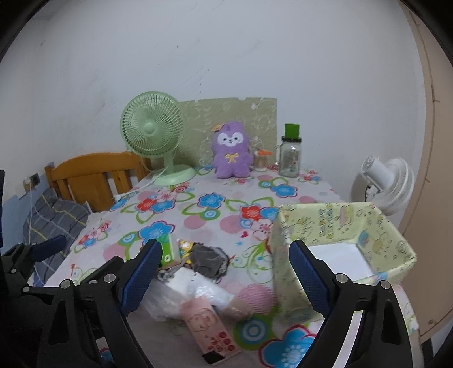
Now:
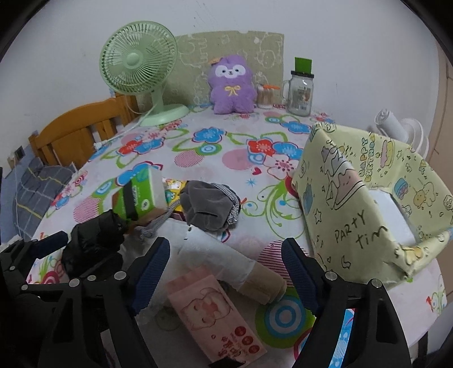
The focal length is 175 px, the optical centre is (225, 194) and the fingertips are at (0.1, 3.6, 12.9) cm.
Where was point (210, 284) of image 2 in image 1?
[206, 306]
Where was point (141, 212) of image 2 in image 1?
[164, 263]
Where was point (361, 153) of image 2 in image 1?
[319, 220]
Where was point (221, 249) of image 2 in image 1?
[213, 287]
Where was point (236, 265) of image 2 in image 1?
[222, 296]
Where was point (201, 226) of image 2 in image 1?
[202, 273]
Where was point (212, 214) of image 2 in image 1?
[209, 267]
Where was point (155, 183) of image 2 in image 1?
[173, 244]
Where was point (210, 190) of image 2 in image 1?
[208, 252]
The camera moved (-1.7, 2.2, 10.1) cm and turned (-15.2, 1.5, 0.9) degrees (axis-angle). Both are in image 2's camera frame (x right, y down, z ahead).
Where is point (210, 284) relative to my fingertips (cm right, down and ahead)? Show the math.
Match in image 1: (206, 306)
Lens distortion: too large to triangulate
Estimated depth ≈ 11.7 cm
Right of the camera ≈ -1.1 cm
Down from the camera ≈ 6.7 cm
Offset = (right, down, depth) - fingertips = (-1.1, 6.7, 11.7) - (0.1, 3.6, 12.9) = (-1.2, 3.1, -1.2) cm
Would the fingertips close on that exact spot? no
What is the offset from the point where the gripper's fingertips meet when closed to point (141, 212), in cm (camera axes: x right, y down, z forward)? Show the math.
Match in image 1: (164, 263)
Lens distortion: too large to triangulate
Estimated depth ≈ 15.4 cm
Right of the camera ≈ -8.0 cm
Down from the camera ≈ 1.8 cm
Offset = (right, down, depth) - fingertips = (-8.0, 1.8, 15.4) - (0.1, 3.6, 12.9) = (-8.1, -1.8, 2.5) cm
Would the fingertips close on that exact spot? no
